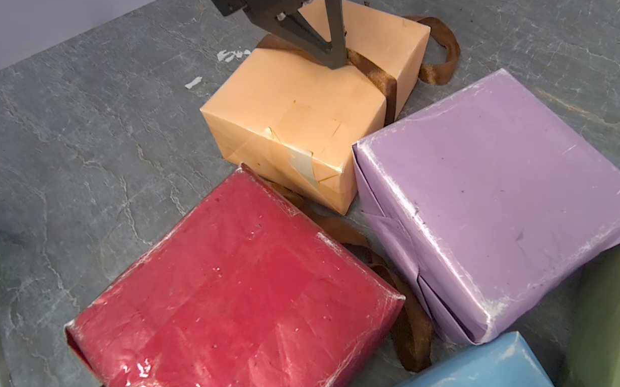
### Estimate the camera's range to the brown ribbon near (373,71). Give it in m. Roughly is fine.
0.28 metres

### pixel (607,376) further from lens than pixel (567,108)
No

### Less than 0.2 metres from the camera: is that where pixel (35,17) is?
No

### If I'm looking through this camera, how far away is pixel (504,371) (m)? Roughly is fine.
0.15 metres

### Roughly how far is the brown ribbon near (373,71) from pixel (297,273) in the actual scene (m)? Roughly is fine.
0.17 metres

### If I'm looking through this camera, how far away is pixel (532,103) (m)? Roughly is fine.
0.23 metres

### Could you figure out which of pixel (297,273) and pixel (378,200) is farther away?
Pixel (378,200)

